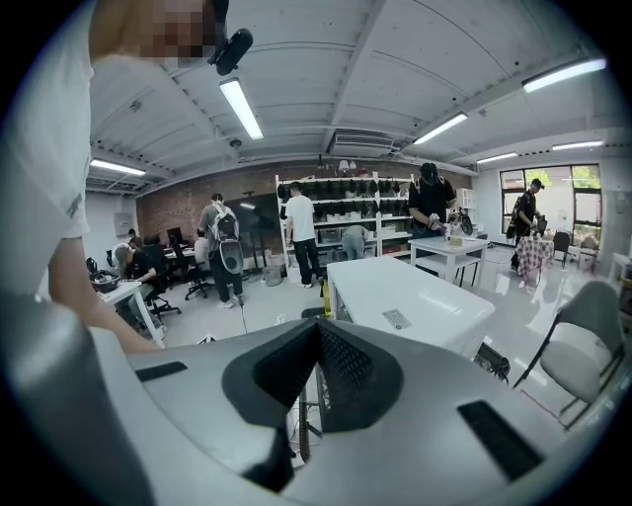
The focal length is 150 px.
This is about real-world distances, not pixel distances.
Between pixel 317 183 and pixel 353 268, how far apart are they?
2.749 m

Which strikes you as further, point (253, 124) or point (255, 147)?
point (255, 147)

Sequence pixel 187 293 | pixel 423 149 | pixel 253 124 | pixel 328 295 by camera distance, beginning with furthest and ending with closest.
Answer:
pixel 423 149 → pixel 187 293 → pixel 253 124 → pixel 328 295

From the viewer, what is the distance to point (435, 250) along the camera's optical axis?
1251 millimetres

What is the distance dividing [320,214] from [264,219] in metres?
1.301

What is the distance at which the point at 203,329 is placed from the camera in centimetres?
153.9

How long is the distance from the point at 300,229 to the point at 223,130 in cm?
249.0

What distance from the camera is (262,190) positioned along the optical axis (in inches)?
133.19

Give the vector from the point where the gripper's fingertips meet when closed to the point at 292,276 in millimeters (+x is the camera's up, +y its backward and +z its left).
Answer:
(-544, -2816, 510)

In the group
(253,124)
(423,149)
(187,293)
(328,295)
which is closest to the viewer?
(328,295)

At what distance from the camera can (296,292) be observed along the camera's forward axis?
2502 millimetres

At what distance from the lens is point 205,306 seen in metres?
2.057

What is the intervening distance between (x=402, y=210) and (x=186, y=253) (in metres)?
5.240

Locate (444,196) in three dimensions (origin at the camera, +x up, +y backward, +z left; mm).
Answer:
(641, -1508, -1608)

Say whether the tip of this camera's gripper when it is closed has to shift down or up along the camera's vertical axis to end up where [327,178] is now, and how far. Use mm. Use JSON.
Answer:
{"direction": "up", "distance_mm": 1458}

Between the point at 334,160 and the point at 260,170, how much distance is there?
185.7 cm

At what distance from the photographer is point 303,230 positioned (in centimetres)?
241.7

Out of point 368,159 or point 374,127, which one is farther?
point 368,159

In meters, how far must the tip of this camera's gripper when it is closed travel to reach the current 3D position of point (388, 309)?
0.218

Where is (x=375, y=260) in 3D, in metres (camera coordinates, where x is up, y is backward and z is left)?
(-0.056, -0.571, -0.228)

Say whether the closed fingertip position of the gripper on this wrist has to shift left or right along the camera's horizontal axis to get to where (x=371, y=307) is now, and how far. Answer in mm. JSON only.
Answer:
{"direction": "right", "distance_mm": 112}

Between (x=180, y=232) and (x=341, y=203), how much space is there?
4.025 metres

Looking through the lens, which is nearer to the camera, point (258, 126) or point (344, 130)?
point (258, 126)

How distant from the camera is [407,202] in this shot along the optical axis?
3188 mm

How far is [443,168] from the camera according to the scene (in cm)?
362.1

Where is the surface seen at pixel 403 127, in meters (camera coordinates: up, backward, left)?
(2.586, -2.474, -1.850)

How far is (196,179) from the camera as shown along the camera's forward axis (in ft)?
10.134
